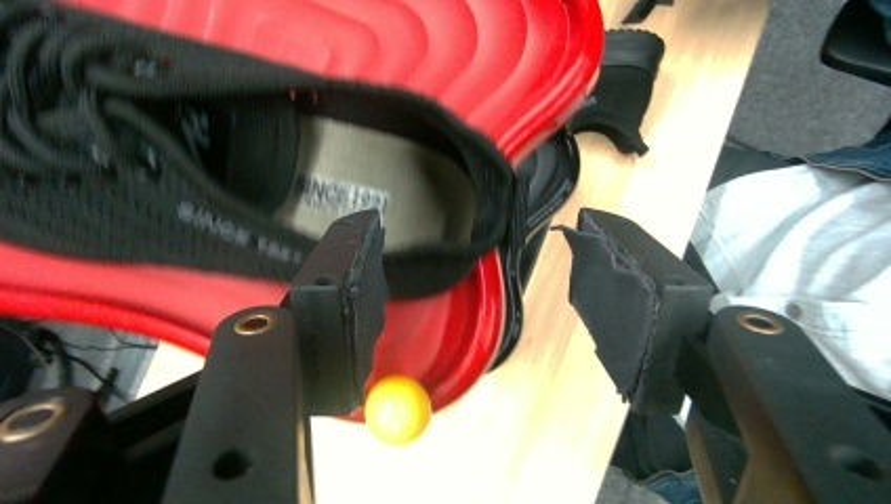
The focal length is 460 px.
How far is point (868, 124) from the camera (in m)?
1.04
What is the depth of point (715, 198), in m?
0.57
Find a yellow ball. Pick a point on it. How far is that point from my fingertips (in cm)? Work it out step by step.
Where the fingertips would meet: at (484, 282), depth ~ 11.4 cm
Yellow ball: at (396, 410), depth ~ 20.7 cm
Forward = object depth - fingertip depth = 20.7 - 11.4 = 9.3 cm
Right of the fingertips ~ -3.2 cm
Down from the fingertips ~ 6.4 cm
Total distance = sqrt(forward**2 + right**2 + down**2) = sqrt(9.3**2 + (-3.2)**2 + 6.4**2) = 11.7 cm
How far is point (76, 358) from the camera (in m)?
1.28
